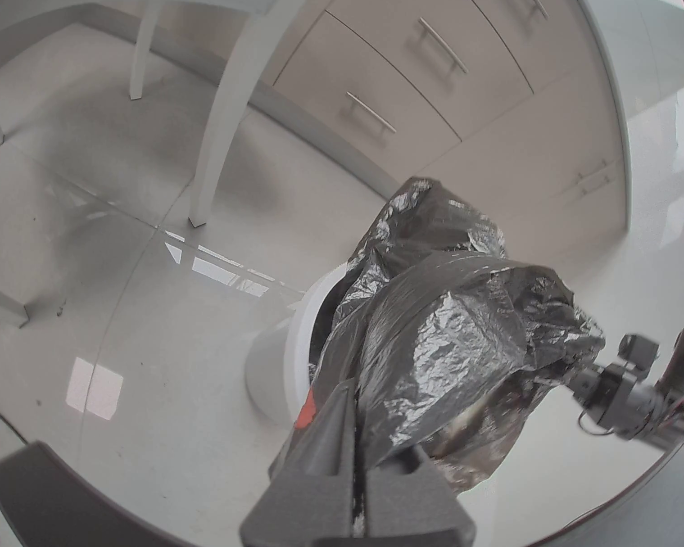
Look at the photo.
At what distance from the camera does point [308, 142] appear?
Depth: 65.4 cm.

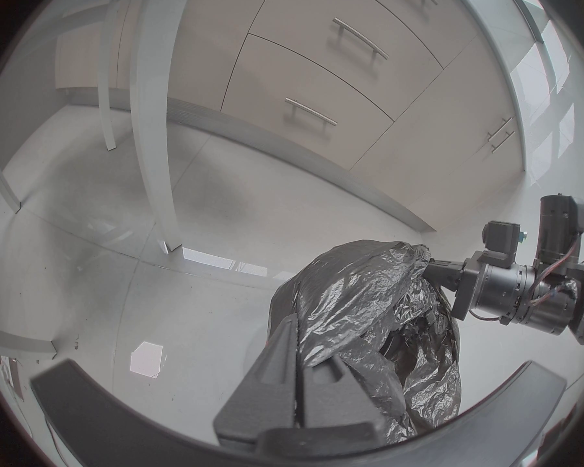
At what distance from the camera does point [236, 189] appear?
Depth: 43.1 cm.

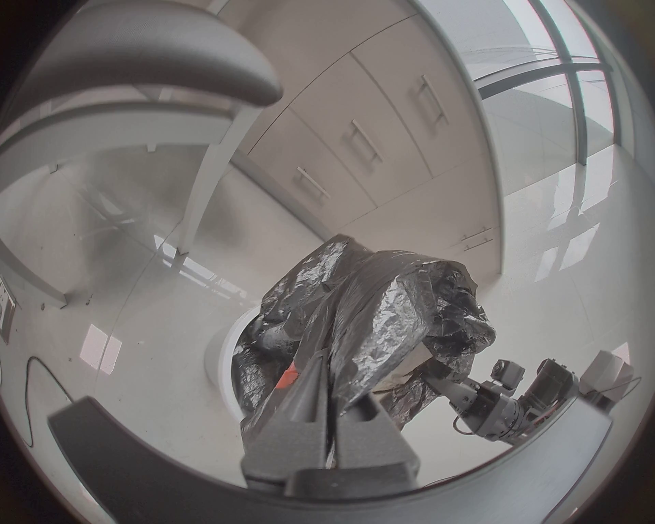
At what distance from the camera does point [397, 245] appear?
Depth: 76.6 cm.

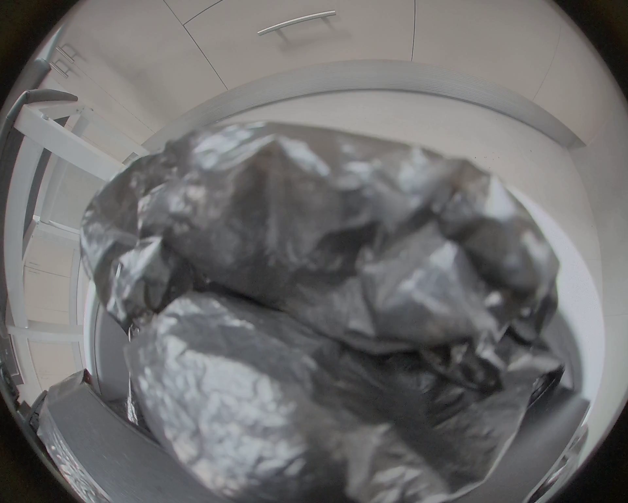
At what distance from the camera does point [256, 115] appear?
Depth: 41.2 cm.

